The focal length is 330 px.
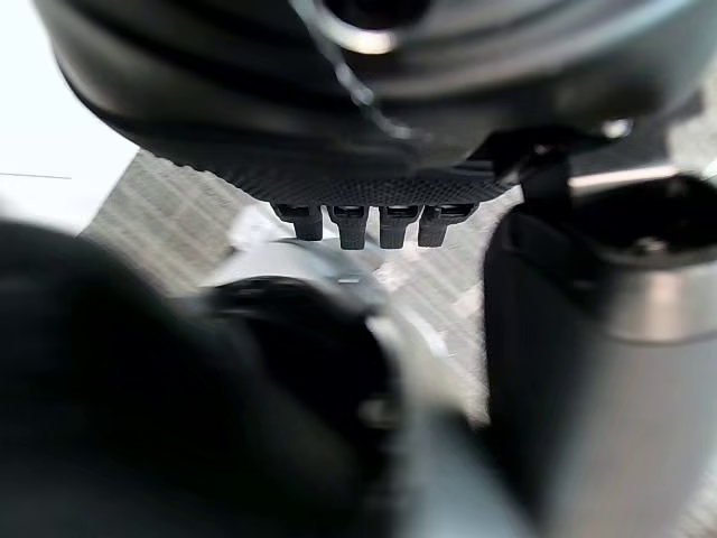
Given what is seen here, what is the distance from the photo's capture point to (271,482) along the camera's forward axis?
0.230ft

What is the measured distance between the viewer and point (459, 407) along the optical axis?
87 mm

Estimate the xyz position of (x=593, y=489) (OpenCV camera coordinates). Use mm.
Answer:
(38, 35, 58)

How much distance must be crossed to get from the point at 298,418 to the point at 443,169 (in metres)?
0.066

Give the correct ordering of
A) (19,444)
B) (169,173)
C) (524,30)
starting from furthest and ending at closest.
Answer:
1. (169,173)
2. (19,444)
3. (524,30)

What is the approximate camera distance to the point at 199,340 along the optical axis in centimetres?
9.1

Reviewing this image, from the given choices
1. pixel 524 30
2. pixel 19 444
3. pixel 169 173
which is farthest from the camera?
pixel 169 173

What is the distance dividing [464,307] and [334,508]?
2.192ft

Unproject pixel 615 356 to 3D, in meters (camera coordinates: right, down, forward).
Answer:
(0.033, 0.010, 0.046)

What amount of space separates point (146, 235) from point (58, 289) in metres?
0.724

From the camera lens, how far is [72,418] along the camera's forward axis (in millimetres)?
67

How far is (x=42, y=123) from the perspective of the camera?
0.439 metres

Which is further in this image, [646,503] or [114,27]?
[646,503]

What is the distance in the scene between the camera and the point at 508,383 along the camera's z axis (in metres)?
0.065

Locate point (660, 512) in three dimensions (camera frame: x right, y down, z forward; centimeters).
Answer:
(5.5, 4.3, 6.3)

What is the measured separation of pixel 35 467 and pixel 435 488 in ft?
0.244

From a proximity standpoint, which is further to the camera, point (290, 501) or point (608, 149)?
point (290, 501)

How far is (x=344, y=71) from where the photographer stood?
4.2 centimetres

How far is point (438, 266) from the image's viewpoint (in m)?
0.685

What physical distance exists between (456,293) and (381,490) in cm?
65.2

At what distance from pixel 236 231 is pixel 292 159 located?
0.668 m

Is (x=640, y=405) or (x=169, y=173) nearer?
(x=640, y=405)

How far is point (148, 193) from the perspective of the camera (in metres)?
0.653
